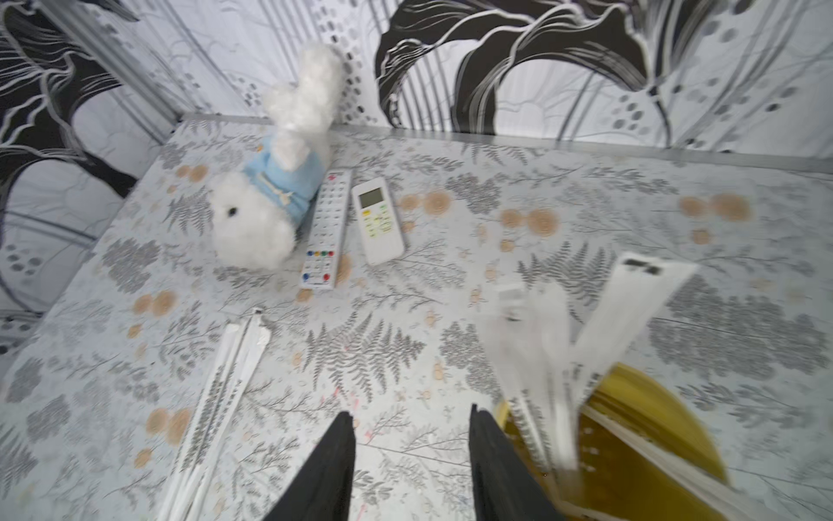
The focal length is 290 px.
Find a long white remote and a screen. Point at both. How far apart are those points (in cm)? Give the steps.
Long white remote: at (326, 230), depth ≈ 41.9 cm
Screen: at (372, 198), depth ≈ 43.2 cm
Difference across the image ≈ 7.8 cm
Depth difference = 43.2 − 41.9 = 1.3 cm
Distance = √(difference across the image² + depth difference²) = √(7.8² + 1.3²) = 7.9 cm
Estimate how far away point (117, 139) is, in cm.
59.4
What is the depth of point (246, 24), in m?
0.441
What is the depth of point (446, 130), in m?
0.500
